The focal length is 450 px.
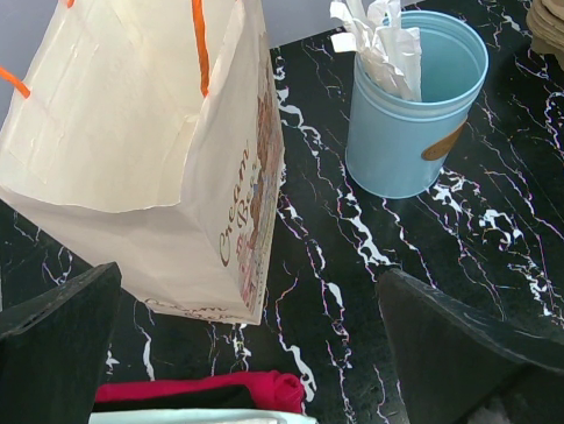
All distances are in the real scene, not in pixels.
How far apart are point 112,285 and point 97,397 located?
1.036 feet

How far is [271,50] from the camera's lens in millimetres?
607

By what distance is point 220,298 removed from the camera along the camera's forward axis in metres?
0.354

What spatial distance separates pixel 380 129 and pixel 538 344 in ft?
1.092

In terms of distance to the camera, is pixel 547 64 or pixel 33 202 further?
pixel 547 64

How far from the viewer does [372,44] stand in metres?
0.320

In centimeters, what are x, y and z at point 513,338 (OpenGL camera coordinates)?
(4.6, -2.5, -9.2)

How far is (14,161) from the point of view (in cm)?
24.3

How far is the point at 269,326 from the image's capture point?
0.447 m

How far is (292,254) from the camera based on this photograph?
47.9 cm

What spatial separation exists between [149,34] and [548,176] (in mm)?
429

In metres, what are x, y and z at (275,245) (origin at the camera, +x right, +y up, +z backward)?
(-0.008, -0.036, -0.485)

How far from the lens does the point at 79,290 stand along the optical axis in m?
0.114

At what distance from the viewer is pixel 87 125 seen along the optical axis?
1.041ft

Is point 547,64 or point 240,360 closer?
point 240,360

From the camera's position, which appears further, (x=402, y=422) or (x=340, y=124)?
(x=340, y=124)

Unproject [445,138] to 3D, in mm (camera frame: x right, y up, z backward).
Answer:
(144, 65, -409)

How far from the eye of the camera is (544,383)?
0.069 meters

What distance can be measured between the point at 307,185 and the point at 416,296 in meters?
0.396

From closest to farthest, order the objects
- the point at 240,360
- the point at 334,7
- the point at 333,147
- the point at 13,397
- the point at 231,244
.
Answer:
the point at 13,397, the point at 231,244, the point at 334,7, the point at 240,360, the point at 333,147

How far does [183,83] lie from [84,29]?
0.142 m

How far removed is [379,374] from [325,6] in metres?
0.441

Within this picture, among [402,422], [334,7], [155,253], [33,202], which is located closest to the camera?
[33,202]
